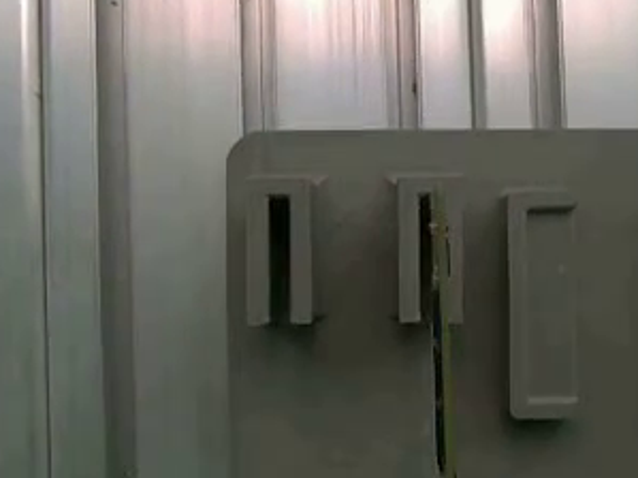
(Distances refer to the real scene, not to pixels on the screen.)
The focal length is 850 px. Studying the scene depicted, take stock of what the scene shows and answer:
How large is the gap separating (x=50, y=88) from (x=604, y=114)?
15.3cm

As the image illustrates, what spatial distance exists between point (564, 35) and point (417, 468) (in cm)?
12.5

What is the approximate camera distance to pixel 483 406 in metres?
0.22

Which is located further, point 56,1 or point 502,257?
point 56,1

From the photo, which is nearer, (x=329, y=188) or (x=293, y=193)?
(x=293, y=193)

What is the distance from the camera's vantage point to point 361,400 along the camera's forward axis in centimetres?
22.4

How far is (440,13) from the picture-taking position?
0.23 meters

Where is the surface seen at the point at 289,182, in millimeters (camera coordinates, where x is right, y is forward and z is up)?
(-7, 203, 14)

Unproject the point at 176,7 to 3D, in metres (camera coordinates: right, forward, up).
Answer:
(-0.039, 0.236, 0.064)

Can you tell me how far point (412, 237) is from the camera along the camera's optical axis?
0.685ft

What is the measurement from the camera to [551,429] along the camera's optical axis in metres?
0.22

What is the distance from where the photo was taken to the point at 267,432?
22.6 cm

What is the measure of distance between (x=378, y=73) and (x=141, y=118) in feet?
0.22

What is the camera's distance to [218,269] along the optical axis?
233 millimetres

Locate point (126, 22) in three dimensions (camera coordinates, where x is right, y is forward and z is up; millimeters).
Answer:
(-53, 239, 60)

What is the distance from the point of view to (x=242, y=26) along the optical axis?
23.6 cm

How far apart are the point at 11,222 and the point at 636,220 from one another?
0.554ft

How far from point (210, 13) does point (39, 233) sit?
0.250ft

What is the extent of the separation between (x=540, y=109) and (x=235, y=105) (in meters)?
0.08

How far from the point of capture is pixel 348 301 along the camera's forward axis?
0.22 m
